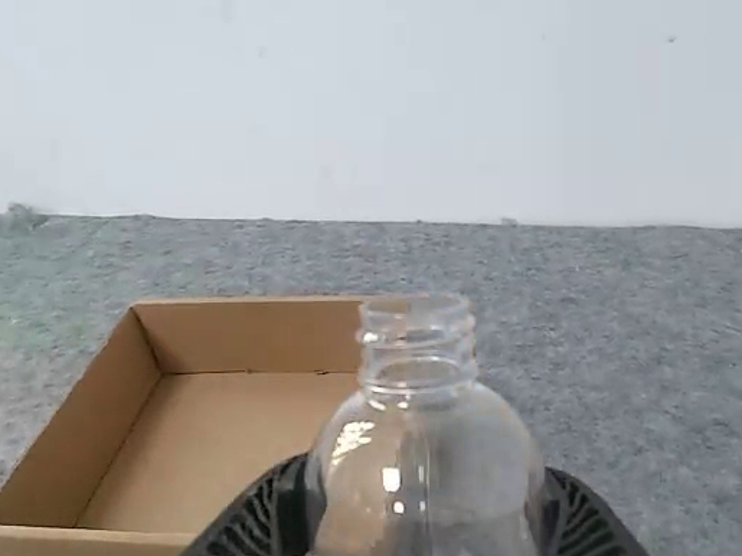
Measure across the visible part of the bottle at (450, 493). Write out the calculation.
Actual span: about 4.1 cm
Opposite edges: (310, 493), (541, 493)
Span in the image = 541 - 310 = 231 px
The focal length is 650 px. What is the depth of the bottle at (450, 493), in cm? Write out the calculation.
Distance = focal length * actual span / span in the image = 650 * 4.1 / 231 = 11.5 cm
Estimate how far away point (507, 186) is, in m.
0.487
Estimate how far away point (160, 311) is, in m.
0.359
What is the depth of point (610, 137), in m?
0.456
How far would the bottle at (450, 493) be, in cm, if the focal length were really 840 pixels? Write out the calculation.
Distance = focal length * actual span / span in the image = 840 * 4.1 / 231 = 14.9 cm
